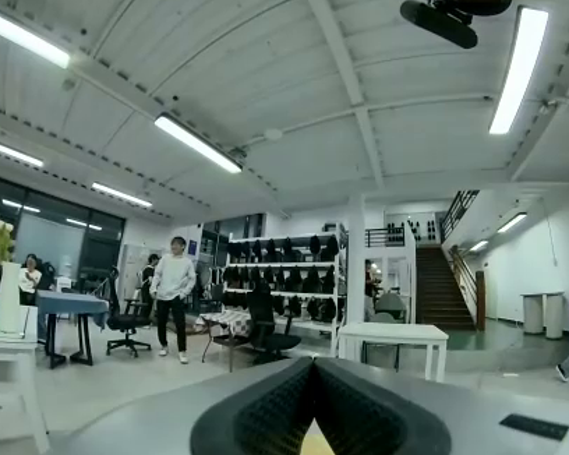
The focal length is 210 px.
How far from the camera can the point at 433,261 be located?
4.161 meters

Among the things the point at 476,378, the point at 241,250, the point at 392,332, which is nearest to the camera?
the point at 392,332

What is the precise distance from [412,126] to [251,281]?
119.30 inches

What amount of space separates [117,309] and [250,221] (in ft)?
12.011

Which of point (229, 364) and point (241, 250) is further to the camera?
point (241, 250)

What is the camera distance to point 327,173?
10.974ft

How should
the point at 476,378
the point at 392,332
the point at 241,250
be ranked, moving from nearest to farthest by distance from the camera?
the point at 392,332
the point at 476,378
the point at 241,250

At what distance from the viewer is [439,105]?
171.1 cm

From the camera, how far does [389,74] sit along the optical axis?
1.579m

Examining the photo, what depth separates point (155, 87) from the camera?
189.7cm

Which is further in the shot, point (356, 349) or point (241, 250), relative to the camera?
point (241, 250)

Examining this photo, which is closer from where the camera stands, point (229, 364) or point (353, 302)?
point (229, 364)

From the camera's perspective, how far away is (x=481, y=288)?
320.0 cm

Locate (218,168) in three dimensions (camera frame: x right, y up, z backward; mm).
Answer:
(-1078, 970, -3392)

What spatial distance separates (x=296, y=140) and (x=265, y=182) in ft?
4.151

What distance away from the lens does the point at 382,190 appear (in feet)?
10.271

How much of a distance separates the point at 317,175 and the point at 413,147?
1532 mm

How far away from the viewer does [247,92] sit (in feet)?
6.621

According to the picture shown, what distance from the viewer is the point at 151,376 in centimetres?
179.9

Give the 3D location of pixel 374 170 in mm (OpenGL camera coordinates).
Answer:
(1247, 825, -2791)

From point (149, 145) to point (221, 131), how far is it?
3.880ft

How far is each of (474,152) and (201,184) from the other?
4495mm

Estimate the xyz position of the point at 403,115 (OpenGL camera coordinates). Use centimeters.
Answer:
(125.5, 127.0, -197.9)
